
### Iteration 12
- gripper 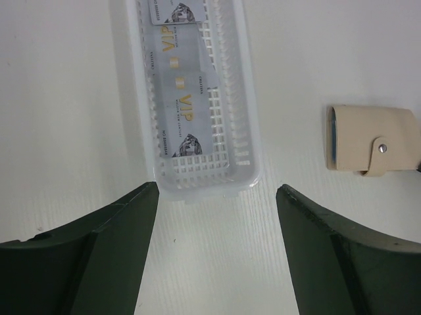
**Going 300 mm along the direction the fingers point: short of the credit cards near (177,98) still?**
No.


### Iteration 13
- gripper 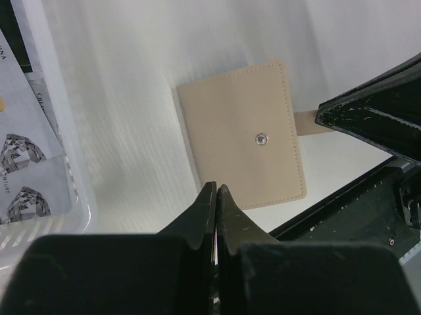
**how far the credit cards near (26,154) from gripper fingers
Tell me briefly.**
About 122 mm from the credit cards near (26,154).

